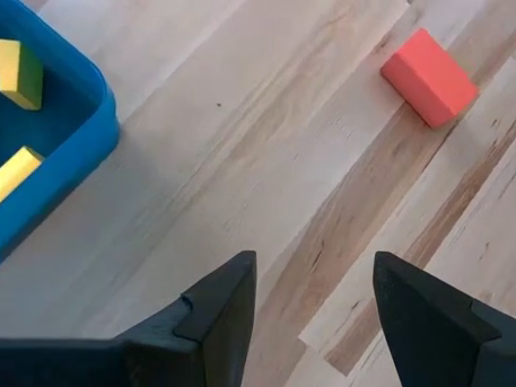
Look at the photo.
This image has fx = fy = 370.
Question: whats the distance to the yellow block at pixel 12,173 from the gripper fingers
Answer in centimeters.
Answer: Estimated at 18.4cm.

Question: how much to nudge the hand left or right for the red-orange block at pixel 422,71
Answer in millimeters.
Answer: Close to 81mm right.

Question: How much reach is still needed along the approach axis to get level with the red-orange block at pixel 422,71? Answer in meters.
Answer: That'd be 0.168m.

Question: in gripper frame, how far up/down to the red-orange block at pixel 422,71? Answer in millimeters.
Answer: You'd move 57mm up.

